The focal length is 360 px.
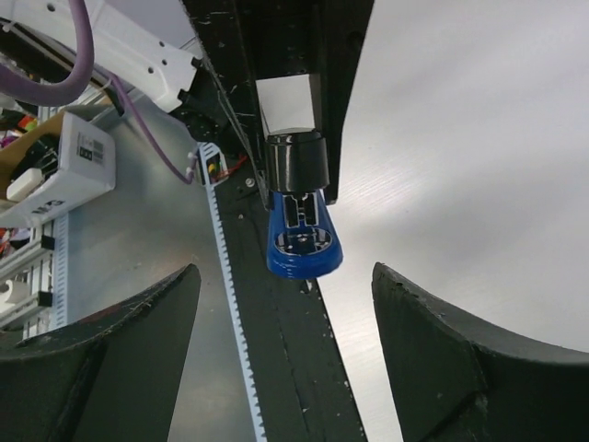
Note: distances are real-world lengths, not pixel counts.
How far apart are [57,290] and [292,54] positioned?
0.697 meters

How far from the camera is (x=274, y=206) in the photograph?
17.8 centimetres

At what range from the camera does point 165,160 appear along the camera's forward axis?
64.0 centimetres

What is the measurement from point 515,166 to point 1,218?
0.833 meters

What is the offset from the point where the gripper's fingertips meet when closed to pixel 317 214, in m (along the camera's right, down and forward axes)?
(0.014, -0.025, 0.014)

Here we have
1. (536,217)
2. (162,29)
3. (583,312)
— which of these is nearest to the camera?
(583,312)

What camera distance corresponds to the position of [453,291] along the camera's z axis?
1.237 ft

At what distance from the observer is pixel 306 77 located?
562 mm

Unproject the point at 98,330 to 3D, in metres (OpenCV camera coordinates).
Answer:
(-0.044, 0.024, 0.080)

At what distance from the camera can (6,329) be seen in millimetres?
674

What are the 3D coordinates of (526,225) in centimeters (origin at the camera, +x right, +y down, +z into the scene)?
(23.7, 0.1, 36.5)

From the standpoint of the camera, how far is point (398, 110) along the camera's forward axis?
1.550ft

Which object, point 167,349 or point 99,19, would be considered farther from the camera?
point 99,19

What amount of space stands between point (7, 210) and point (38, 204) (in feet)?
0.159

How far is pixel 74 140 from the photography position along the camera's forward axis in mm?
637

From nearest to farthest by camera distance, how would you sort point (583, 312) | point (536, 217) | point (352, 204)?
point (583, 312) → point (536, 217) → point (352, 204)

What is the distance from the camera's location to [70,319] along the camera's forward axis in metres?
0.633

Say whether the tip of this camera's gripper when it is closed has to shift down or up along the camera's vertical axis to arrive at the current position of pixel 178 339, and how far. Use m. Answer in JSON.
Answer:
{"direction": "down", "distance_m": 0.018}

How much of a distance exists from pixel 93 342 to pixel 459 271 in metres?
0.377

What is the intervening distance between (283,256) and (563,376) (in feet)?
0.410

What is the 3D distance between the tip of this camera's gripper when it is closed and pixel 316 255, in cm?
2.0

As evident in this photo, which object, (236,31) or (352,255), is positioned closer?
(236,31)

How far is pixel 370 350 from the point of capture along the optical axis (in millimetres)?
397

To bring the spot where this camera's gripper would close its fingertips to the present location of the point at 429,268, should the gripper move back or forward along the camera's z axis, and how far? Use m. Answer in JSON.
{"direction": "forward", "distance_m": 0.246}

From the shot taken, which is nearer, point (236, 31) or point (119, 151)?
point (236, 31)

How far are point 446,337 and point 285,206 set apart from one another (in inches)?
3.66

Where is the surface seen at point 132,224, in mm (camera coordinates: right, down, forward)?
(-289, 0, 638)
